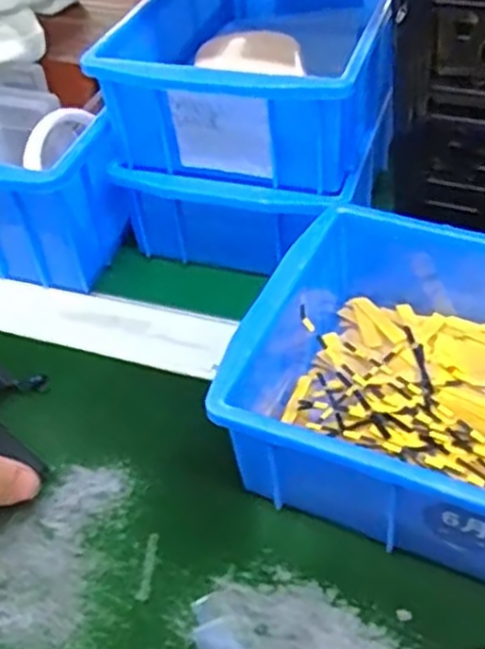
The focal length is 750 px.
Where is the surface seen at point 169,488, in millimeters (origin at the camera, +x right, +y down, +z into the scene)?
(-31, 71, 327)

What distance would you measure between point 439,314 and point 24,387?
0.204 m

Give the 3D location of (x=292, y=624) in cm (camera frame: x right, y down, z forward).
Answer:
(1.8, 11.1, 28.0)

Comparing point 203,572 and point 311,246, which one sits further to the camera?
point 311,246

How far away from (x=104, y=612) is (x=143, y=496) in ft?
0.169

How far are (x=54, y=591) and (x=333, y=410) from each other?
133 mm

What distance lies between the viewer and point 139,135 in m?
0.381

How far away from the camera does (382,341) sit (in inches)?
13.62

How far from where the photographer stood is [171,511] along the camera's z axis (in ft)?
1.043

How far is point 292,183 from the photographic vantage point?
36.8 cm

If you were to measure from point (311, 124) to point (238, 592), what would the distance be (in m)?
0.202

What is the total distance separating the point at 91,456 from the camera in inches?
13.44

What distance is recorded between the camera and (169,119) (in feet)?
1.206

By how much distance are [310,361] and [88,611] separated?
0.145 metres

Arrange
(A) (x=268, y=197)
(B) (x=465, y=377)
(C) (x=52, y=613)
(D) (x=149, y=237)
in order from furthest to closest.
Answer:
(D) (x=149, y=237), (A) (x=268, y=197), (B) (x=465, y=377), (C) (x=52, y=613)

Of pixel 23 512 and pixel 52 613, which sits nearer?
pixel 52 613

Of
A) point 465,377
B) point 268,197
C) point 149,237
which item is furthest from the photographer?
point 149,237

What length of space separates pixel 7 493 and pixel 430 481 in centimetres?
16.4

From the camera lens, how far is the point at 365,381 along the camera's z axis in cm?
32.7

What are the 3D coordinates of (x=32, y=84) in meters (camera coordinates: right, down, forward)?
(-0.121, -0.138, 0.432)

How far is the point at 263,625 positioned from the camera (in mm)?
280

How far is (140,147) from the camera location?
385 mm

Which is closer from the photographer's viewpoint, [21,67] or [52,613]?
[52,613]
